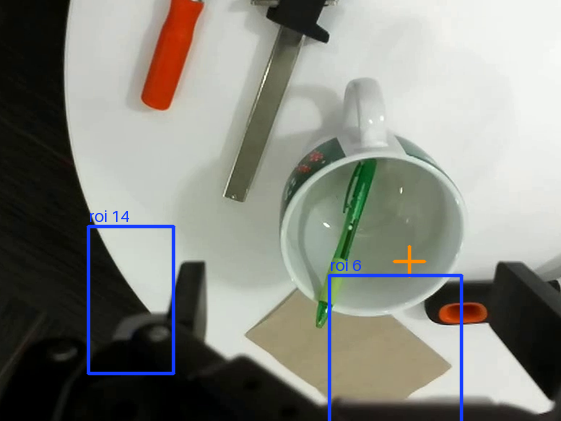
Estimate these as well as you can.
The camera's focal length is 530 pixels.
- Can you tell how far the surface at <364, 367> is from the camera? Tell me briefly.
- The surface at <364, 367> sits about 489 millimeters away.
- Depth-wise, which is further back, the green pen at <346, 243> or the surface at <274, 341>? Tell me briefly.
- The surface at <274, 341> lies farther out.
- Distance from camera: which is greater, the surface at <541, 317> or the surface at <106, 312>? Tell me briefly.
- The farther one is the surface at <106, 312>.
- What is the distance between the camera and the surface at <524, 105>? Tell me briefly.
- Roughly 395 millimeters from the viewpoint.
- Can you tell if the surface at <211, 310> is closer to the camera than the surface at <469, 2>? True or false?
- false
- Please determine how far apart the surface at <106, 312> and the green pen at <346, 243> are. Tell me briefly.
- Close to 1120 millimeters.
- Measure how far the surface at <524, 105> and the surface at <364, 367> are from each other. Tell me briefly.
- Around 259 millimeters.
